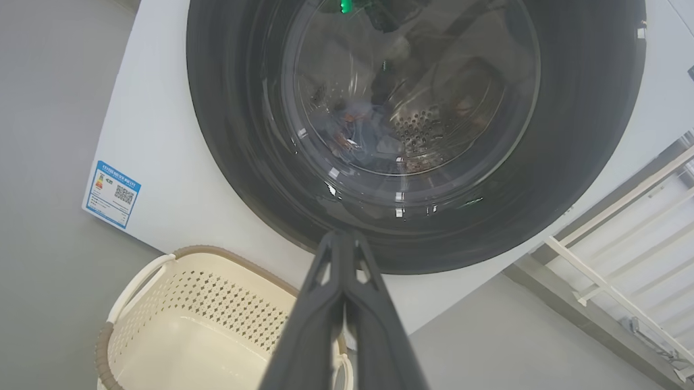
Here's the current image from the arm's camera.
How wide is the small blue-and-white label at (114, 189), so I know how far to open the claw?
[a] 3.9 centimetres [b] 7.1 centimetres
b
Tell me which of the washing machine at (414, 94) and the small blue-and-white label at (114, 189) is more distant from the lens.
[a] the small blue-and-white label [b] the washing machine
a
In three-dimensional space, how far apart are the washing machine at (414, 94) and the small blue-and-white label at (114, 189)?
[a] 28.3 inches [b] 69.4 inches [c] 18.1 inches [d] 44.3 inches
c
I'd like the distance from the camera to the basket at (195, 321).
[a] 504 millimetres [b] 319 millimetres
a
